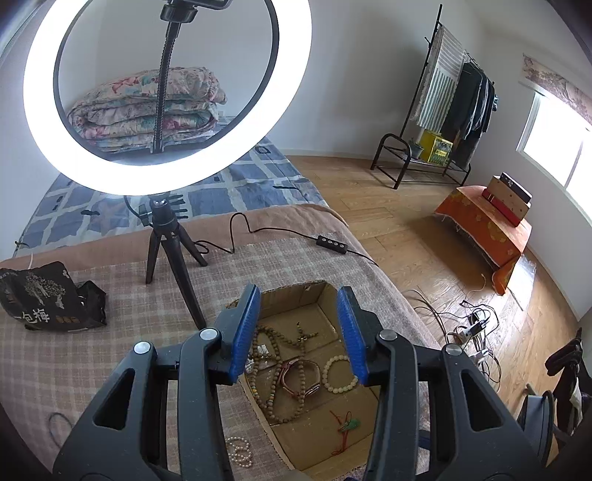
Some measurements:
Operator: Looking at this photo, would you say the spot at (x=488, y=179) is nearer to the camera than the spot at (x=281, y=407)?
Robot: Nope
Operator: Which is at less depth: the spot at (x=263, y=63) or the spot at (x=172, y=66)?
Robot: The spot at (x=172, y=66)
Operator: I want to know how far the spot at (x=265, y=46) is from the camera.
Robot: 106.5 centimetres
